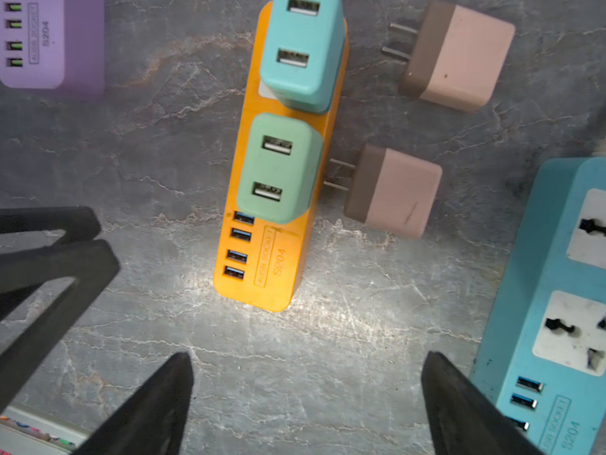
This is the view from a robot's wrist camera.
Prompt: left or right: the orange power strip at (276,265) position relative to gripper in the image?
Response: left

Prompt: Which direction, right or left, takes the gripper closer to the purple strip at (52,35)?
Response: left

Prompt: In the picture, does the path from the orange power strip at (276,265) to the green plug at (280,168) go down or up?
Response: up

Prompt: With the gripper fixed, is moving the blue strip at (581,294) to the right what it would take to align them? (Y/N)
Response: N

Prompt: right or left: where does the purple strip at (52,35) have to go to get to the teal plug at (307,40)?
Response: right

